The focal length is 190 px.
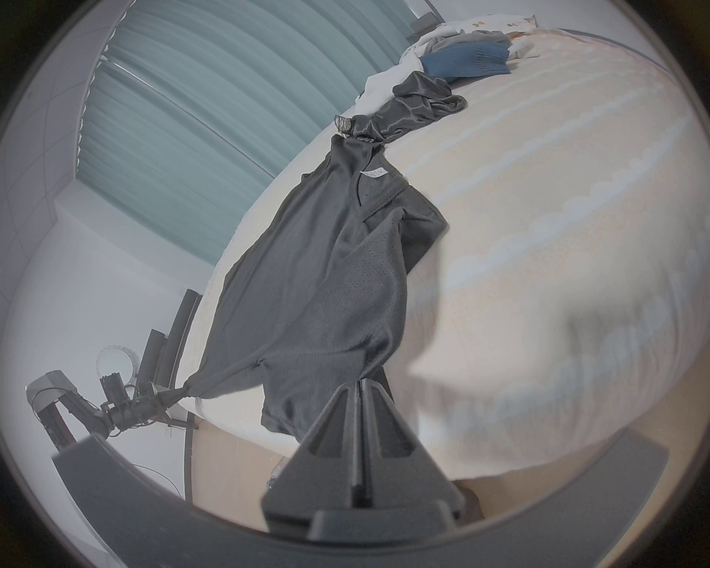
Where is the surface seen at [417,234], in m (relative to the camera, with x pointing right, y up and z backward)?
(0.045, 0.035, -0.132)

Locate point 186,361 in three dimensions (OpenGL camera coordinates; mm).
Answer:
(-697, -322, -598)

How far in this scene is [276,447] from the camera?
0.498ft

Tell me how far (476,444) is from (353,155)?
1.270 feet

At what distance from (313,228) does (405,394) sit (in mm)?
245

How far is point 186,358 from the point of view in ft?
2.015

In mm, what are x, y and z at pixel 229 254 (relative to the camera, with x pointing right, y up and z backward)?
(-647, 147, -874)

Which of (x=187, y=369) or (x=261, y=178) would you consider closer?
(x=187, y=369)

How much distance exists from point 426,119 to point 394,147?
0.065 meters

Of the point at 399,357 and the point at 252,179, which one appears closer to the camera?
the point at 399,357

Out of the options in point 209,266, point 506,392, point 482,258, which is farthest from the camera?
point 209,266

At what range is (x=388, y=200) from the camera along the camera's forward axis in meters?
0.165

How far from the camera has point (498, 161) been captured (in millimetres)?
122

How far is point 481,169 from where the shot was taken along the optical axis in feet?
0.432

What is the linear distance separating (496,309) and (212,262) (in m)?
3.046

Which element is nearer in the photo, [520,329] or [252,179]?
[520,329]

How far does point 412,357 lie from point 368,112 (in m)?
0.411

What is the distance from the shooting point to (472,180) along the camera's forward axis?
134mm

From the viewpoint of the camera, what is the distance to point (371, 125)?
0.271 meters

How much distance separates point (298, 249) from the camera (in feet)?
0.876

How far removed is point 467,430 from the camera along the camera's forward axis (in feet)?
0.237

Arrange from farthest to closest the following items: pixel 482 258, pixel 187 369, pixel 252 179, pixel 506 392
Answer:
pixel 252 179, pixel 187 369, pixel 482 258, pixel 506 392

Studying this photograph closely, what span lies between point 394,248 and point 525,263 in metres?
0.079
